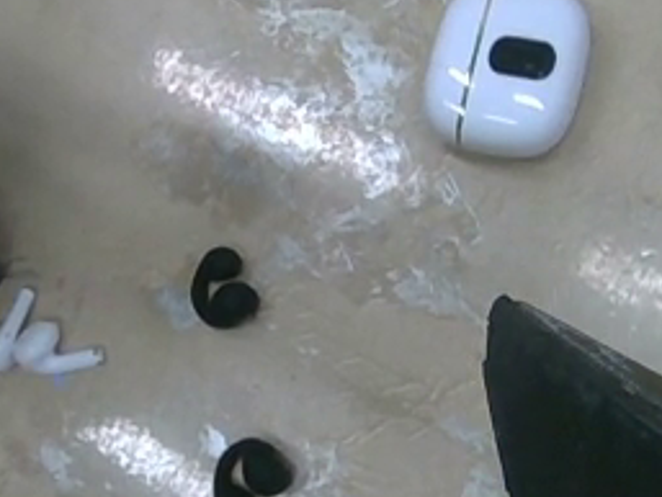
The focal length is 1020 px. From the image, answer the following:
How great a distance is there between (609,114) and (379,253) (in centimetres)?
8.1

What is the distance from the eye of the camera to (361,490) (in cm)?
31.7

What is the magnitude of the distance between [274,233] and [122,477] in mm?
96

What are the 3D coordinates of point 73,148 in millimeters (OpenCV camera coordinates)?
(-95, -37, 364)

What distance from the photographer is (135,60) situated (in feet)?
1.191

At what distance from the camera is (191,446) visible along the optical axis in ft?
1.092

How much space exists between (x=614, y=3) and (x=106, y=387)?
0.206 metres

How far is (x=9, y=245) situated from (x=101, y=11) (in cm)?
9.4

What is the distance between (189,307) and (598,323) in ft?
0.425

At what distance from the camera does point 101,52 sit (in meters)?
0.368

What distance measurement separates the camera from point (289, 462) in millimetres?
324

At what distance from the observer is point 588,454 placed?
0.374 feet

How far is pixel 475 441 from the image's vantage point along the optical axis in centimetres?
31.1

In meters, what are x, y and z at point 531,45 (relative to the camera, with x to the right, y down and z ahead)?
(0.057, -0.060, 0.303)

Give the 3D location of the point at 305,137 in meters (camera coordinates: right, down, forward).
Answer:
(-0.010, -0.037, 0.341)

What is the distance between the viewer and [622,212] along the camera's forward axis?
1.022 ft

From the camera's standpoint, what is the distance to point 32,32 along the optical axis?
14.87 inches
